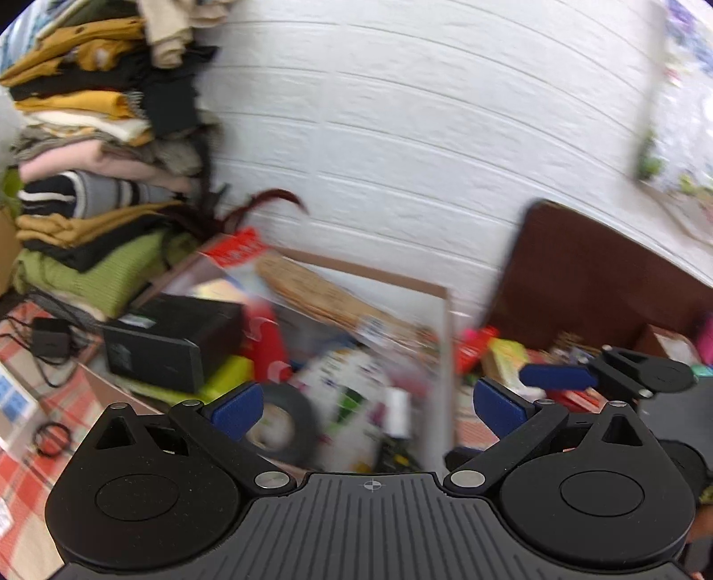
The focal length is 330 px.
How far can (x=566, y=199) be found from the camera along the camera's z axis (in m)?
0.434

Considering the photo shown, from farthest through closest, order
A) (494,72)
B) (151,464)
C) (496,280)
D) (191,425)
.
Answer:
(496,280) → (494,72) → (191,425) → (151,464)

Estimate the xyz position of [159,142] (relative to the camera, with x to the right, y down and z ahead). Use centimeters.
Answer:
(-26.4, -19.9, 32.0)

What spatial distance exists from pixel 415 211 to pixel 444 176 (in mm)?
69

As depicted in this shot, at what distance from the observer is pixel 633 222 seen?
0.431 meters

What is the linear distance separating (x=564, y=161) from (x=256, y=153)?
46.6cm

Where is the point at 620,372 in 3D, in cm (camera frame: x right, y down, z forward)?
(15.4, 4.3, 15.9)

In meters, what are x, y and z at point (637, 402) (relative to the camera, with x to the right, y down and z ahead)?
(0.142, 0.053, 0.128)

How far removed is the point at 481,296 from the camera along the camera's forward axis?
0.537m

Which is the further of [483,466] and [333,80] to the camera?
[333,80]

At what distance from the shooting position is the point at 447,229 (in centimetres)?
48.7

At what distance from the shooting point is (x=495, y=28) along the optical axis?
1.037 feet

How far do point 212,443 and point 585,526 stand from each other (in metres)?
0.082

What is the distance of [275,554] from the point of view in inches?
1.50

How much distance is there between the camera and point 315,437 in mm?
230

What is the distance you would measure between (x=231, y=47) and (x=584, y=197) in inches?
23.32

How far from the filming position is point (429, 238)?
19.61 inches

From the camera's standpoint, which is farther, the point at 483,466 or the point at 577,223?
the point at 577,223

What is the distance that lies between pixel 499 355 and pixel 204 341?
40.6 centimetres

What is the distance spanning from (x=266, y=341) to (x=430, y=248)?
301 mm

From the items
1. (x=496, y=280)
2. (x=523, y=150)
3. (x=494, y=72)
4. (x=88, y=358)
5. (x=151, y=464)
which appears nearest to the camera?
(x=151, y=464)

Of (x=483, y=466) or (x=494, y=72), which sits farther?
(x=494, y=72)

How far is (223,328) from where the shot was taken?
24.9 centimetres
